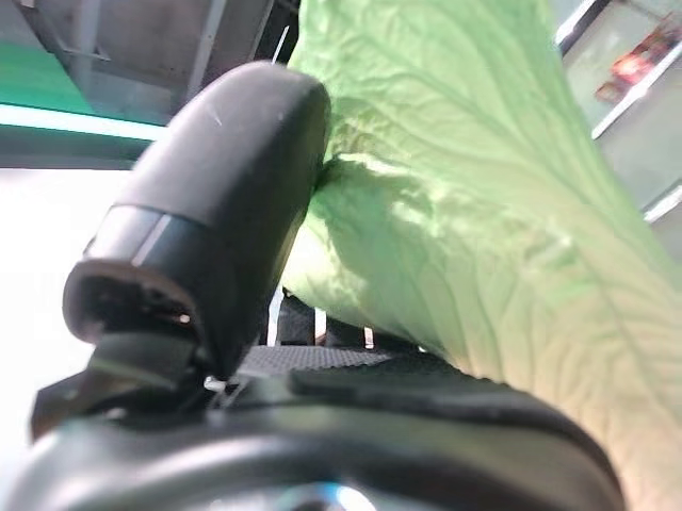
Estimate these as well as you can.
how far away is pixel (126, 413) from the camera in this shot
It's roughly 5.0 cm from the lens.
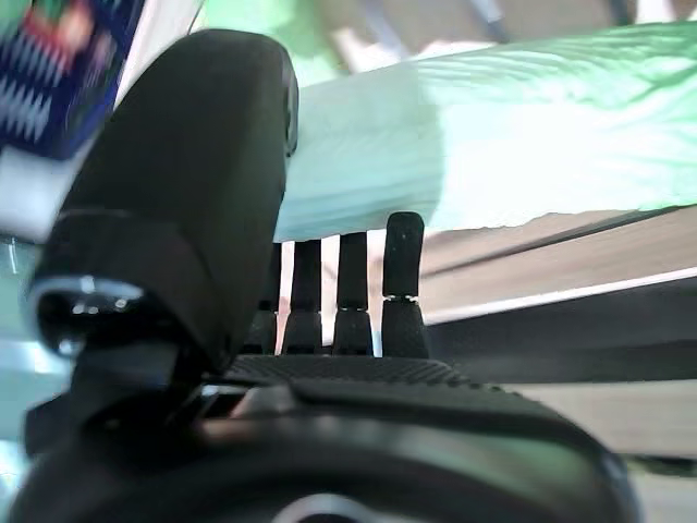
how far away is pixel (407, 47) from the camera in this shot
It's roughly 31.3 cm from the lens.
